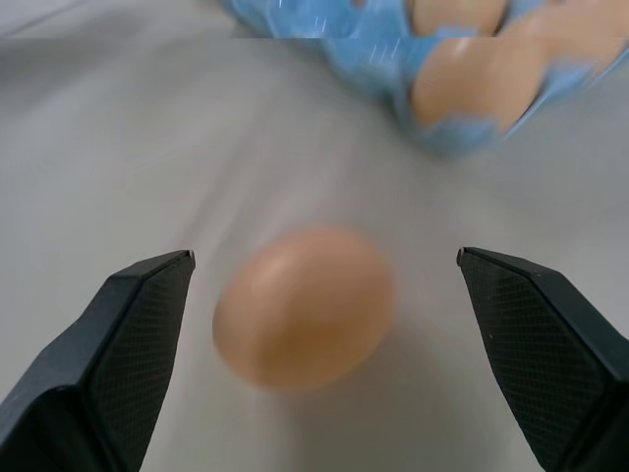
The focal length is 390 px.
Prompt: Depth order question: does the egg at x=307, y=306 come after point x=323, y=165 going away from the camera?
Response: no

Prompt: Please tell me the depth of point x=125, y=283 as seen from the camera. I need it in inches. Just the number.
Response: 2.8

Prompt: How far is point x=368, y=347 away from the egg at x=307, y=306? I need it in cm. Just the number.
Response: 2.1

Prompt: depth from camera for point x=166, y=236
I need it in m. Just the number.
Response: 0.158

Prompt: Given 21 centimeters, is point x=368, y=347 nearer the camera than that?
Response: yes

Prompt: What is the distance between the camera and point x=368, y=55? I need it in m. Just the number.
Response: 0.188

